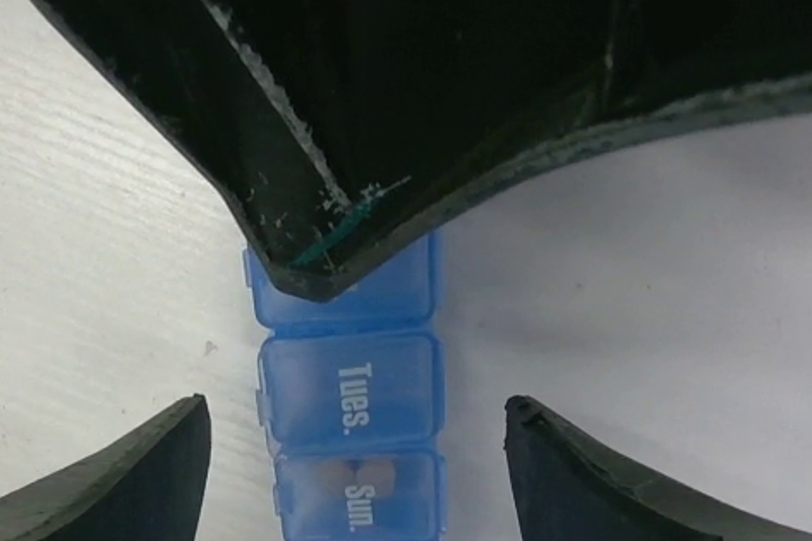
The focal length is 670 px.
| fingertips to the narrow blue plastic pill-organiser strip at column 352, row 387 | 0.7 cm |
